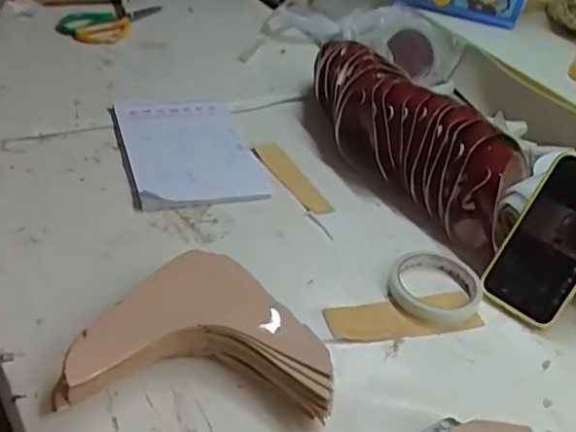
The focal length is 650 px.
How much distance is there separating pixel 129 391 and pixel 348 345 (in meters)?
0.190

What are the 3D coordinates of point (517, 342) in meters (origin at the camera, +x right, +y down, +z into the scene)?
(0.214, 0.118, 0.599)

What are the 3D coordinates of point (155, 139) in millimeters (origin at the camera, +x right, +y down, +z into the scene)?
(-173, -99, 853)

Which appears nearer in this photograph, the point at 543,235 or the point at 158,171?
the point at 543,235

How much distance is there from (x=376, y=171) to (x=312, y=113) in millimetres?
144

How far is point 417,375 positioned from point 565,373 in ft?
0.447

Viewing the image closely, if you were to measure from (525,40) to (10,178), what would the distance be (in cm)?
76.7

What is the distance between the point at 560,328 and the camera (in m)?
0.614

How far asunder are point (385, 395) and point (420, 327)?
89 mm

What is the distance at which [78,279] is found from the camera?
0.660 m

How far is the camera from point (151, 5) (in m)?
1.032

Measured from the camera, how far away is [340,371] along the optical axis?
54.6 centimetres

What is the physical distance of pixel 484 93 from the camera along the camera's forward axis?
0.919 metres

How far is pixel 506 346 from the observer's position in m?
0.594

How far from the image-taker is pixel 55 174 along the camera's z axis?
2.485 feet

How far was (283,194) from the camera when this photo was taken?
745 millimetres

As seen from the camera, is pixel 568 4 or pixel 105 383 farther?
pixel 568 4

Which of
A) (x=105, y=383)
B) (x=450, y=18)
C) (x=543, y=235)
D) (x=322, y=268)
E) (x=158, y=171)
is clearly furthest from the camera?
(x=450, y=18)

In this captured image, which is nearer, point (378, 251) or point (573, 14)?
point (378, 251)

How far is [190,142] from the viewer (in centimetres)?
84.7

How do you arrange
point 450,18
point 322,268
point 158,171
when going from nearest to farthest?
point 322,268 < point 158,171 < point 450,18

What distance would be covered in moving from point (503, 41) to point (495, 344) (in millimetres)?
590

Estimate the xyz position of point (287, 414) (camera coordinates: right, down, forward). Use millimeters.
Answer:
(0, 156, 513)
